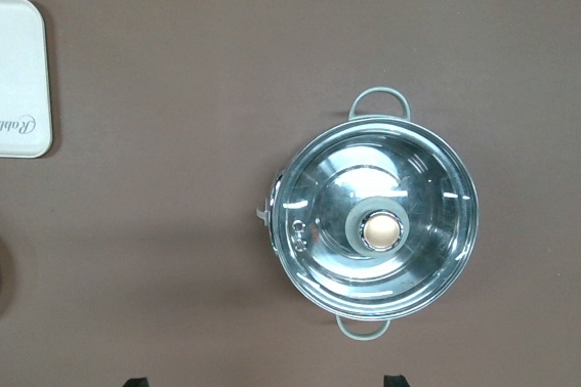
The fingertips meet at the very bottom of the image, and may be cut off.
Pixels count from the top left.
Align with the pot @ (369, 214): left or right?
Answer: It's right for the pot @ (369, 214).
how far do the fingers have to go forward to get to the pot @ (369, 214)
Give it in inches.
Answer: Approx. 10.3 inches.
